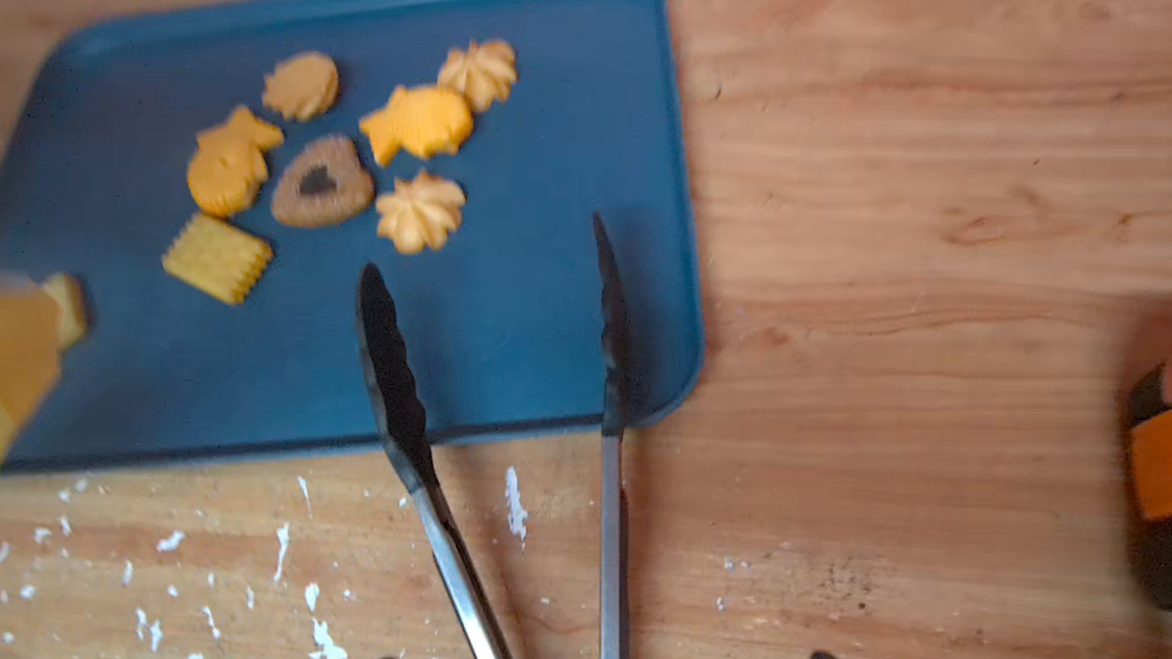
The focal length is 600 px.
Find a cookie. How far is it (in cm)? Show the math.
Position in the image: (326, 188)
Edges: (272, 212), (360, 164)
Span in pixels = √((360 - 272)² + (212 - 164)²) = 100 px
Physical span ≈ 5.0 cm
Distance from the camera = focal length · physical span / span in pixels = 600 · 5.0 / 100 = 30.0 cm
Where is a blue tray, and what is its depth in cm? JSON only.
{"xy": [195, 377], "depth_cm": 28.7}
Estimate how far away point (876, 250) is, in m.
0.285
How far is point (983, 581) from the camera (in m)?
0.230
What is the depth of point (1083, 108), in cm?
30.4
